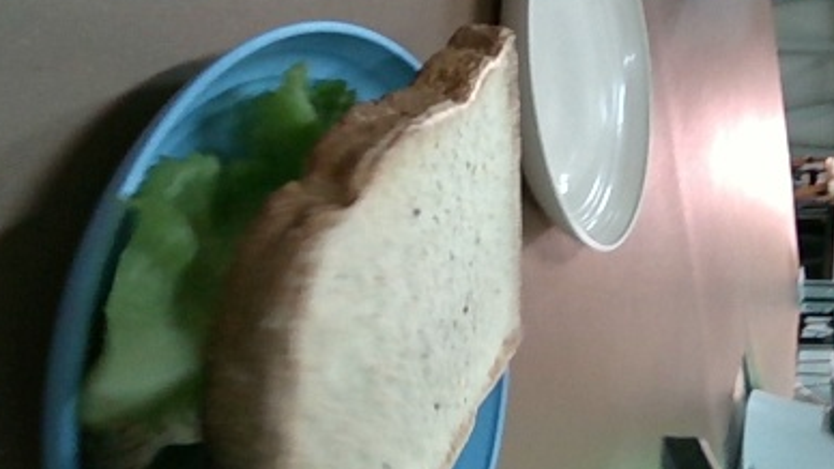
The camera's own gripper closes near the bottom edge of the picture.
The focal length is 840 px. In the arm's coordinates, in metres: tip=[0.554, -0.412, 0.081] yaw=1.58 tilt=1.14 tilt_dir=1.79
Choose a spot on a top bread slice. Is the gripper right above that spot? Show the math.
Top bread slice: at (372, 332)
Going straight down, the gripper lands at: (372, 456)
Gap right in the picture ≈ 0.001 m
Gap up in the picture ≈ 0.025 m
Picture right, in the arm's axes = (cos(yaw), sin(yaw)) = (cos(1.58), sin(1.58)) = (-0.009, 1.000)
Picture up, in the arm's axes = (-sin(yaw), cos(yaw)) = (-1.000, -0.009)
Move = gap right × picture right + gap up × picture up = 0.001 × (-0.009, 1.000) + 0.025 × (-1.000, -0.009) = (-0.025, 0.001) m
Goal = tip + move = (0.554, -0.412) + (-0.025, 0.001) = (0.529, -0.411) m
Length of the move = √((-0.025)² + 0.001²) = 0.025 m
Lined up (within 0.02 m)? 0.025 ≥ 0.02, so no
